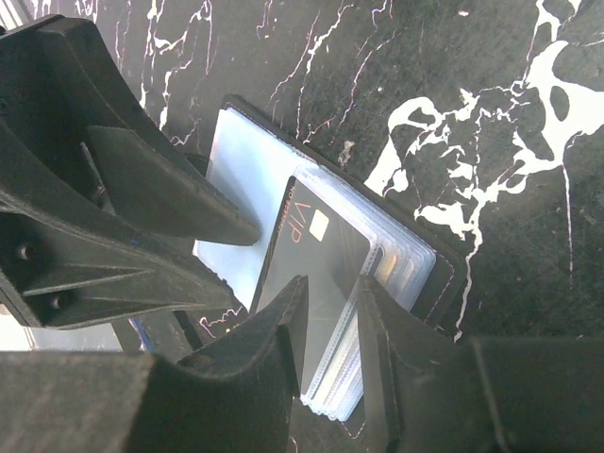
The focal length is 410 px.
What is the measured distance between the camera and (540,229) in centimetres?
12.0

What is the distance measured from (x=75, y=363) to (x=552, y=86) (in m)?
0.130

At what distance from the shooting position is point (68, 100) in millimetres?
183

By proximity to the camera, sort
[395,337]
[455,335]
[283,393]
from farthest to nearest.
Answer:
[455,335] > [283,393] > [395,337]

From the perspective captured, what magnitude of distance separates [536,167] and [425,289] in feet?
0.194

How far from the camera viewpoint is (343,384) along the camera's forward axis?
0.171 metres

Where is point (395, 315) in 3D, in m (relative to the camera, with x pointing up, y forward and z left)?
(-0.023, 0.102, -0.024)

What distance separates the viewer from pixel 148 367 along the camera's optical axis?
0.041m

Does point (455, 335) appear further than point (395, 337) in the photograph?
Yes

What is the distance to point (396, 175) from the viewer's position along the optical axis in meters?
0.155

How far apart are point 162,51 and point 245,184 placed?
0.412 ft

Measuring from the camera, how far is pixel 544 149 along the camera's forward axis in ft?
0.380

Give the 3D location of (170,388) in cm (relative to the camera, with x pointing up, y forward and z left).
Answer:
(-1.7, 4.4, 1.4)

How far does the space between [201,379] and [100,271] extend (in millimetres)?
139

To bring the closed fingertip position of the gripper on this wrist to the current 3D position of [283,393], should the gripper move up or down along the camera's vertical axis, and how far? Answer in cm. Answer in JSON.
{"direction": "down", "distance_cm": 2.8}

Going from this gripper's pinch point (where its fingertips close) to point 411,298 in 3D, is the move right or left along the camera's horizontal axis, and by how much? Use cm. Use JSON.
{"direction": "right", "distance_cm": 2.8}

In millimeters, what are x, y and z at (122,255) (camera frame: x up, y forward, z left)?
(-11, 166, 70)

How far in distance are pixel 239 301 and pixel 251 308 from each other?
0.033 meters

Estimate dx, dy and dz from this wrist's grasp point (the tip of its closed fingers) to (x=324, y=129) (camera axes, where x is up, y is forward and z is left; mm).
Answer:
(63, 31, 1)

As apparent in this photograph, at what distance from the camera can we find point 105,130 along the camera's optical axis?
0.614 feet

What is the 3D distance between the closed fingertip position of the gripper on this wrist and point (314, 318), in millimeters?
31

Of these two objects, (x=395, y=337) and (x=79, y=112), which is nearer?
(x=395, y=337)

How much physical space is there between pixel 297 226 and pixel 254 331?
0.086 metres

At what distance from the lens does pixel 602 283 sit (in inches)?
4.29

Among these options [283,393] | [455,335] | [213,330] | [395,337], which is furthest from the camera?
[213,330]

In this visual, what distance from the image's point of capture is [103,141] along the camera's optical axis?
191 mm

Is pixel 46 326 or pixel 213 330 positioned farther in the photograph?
pixel 213 330
